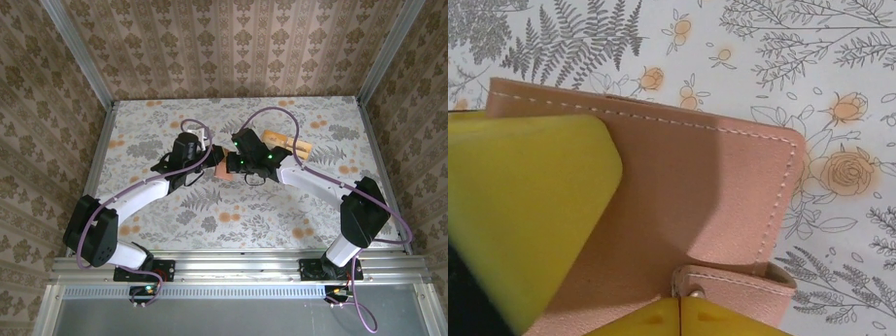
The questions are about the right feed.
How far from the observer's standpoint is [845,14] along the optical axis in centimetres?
23.5

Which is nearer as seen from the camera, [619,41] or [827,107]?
[827,107]

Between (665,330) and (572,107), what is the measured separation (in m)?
0.050

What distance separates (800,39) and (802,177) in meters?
0.089

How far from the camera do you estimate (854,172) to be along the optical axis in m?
0.219

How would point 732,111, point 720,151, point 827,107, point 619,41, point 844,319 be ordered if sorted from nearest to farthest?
point 720,151
point 844,319
point 827,107
point 732,111
point 619,41

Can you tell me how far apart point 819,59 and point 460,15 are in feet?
1.243

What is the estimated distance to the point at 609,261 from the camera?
96mm

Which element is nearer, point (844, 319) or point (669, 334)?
point (669, 334)

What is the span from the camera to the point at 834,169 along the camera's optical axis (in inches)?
8.81

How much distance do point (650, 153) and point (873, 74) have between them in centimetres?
19.0

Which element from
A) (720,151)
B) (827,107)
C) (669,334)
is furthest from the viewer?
(827,107)

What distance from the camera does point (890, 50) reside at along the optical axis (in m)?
0.220

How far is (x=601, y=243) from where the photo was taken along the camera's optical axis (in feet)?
0.312

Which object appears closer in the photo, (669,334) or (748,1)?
(669,334)

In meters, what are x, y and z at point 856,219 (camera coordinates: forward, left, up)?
(0.215, -0.106, -0.029)

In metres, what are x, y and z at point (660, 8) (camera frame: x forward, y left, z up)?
(0.297, 0.009, 0.124)

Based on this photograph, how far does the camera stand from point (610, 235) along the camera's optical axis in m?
0.094

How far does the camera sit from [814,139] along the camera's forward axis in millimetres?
232

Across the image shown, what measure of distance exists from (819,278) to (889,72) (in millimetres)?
127

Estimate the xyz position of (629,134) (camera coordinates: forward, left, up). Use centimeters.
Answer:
(8.6, 1.0, 0.8)

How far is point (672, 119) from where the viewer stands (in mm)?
88

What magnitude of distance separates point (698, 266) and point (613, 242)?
2.2cm
